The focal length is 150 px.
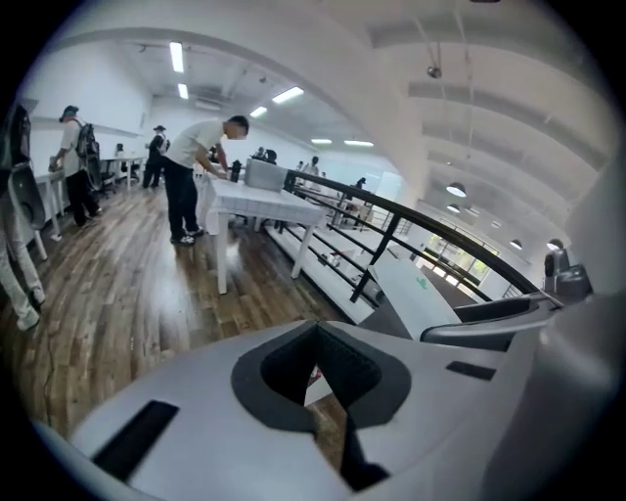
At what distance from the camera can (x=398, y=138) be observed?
2.83 metres

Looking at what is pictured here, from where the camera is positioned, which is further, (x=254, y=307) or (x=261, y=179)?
(x=261, y=179)

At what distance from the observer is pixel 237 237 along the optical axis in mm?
1821

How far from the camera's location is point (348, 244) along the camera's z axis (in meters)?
3.51

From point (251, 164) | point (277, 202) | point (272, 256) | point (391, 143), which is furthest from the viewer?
point (391, 143)

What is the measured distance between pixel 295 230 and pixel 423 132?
4.80m

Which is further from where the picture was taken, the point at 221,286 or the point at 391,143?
the point at 391,143

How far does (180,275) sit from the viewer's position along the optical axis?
38.47 inches

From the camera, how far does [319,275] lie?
1.54m

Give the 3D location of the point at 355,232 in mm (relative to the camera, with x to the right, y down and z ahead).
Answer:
(1088, -434, 3928)

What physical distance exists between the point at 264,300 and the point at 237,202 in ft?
2.55

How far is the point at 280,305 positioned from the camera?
113.0cm

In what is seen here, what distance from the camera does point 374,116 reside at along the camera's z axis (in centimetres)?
210.1

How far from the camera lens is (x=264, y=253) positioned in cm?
170.8

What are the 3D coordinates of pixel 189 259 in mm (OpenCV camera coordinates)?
(-1199, 109, 1160)

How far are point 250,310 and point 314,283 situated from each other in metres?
0.66

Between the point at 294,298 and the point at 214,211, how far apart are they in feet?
3.04

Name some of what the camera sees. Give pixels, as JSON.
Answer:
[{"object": "packet", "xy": [423, 287]}]
